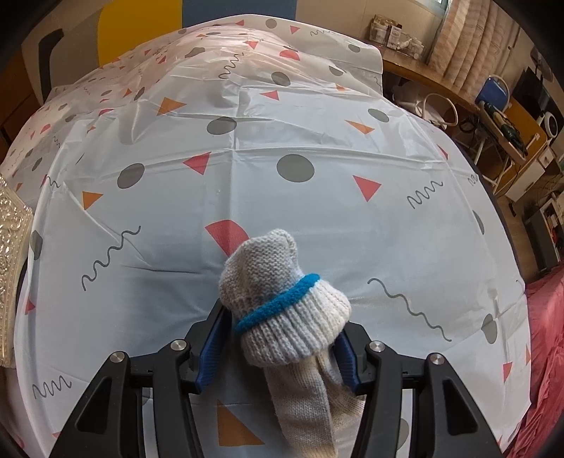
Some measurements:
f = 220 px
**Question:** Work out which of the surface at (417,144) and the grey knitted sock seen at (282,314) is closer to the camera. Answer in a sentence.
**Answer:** Of the surface at (417,144) and the grey knitted sock seen at (282,314), the one in front from the camera's view is the grey knitted sock seen at (282,314).

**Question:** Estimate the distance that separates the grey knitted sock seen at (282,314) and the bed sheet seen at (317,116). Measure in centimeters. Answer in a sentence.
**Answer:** The distance separating the grey knitted sock seen at (282,314) and the bed sheet seen at (317,116) is roughly 21.7 centimeters.

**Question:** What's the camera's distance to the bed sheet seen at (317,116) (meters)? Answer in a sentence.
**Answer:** From the lens, the bed sheet seen at (317,116) is about 0.208 meters away.

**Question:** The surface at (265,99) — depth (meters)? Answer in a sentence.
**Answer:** Seen from the camera, the surface at (265,99) lies at a depth of 0.217 meters.

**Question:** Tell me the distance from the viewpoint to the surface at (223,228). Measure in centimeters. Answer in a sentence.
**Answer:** In this image, the depth of the surface at (223,228) is roughly 14.4 centimeters.

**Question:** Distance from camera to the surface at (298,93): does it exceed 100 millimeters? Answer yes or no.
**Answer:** Yes

